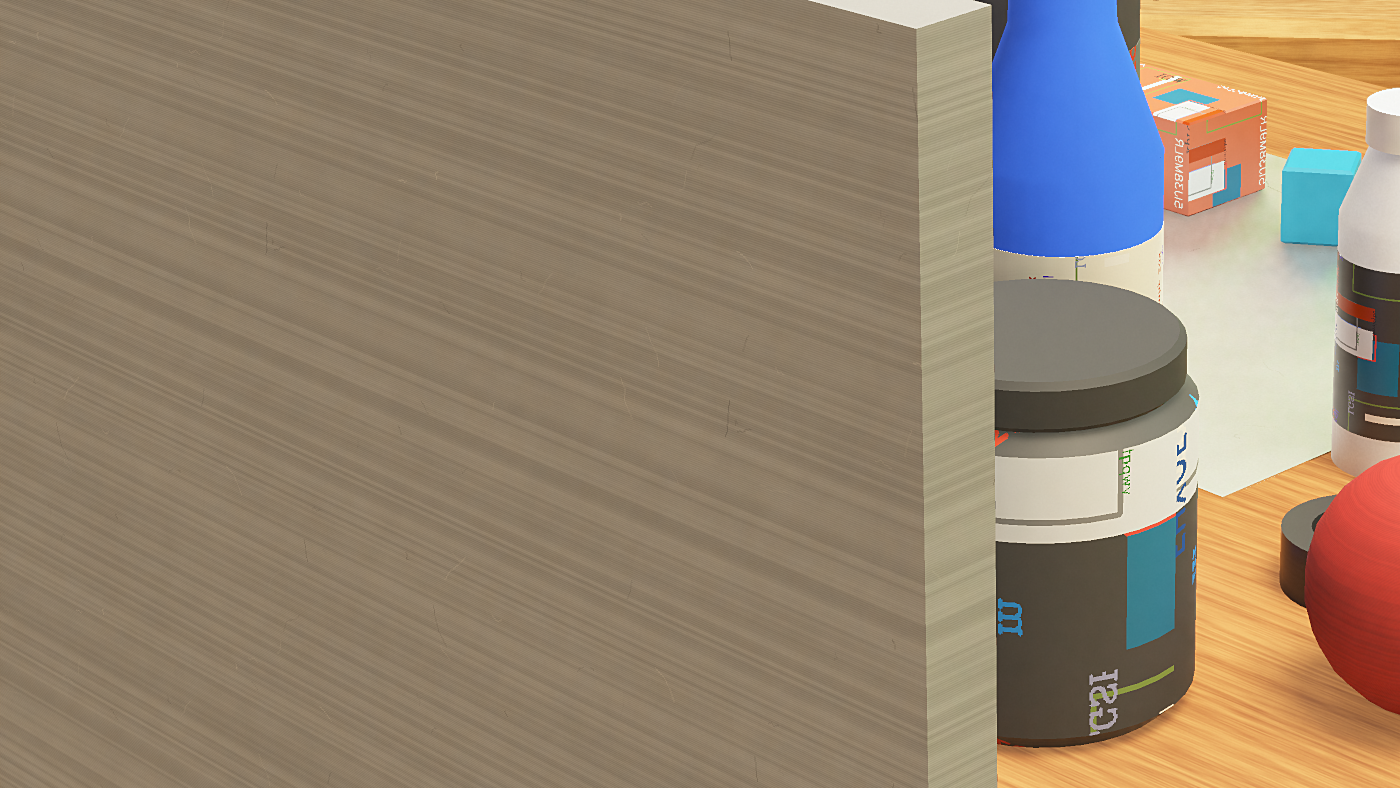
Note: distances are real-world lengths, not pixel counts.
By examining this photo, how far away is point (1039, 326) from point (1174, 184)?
415 mm

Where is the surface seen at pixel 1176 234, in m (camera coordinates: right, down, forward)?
(0.184, -0.062, 1.386)

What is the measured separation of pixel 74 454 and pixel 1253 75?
76.2cm

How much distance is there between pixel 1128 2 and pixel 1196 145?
0.301m

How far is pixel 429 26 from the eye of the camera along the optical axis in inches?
30.28

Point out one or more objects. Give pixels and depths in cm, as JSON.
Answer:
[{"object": "jar", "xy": [1091, 511], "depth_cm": 97.6}]

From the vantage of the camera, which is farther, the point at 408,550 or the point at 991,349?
the point at 408,550

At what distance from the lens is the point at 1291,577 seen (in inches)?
42.79

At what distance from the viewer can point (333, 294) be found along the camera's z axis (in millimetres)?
827

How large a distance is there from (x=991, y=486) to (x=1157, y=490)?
0.940 feet

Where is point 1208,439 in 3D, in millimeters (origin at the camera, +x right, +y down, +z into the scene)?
(170, 15, 1203)

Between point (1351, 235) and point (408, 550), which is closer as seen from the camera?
point (408, 550)

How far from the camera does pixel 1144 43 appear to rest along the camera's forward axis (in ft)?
5.305

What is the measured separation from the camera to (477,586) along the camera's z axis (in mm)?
818

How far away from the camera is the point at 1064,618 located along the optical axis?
987 mm

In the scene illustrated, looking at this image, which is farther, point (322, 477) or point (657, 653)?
point (322, 477)

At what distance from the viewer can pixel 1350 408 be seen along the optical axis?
1164mm

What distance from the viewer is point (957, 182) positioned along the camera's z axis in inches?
26.60
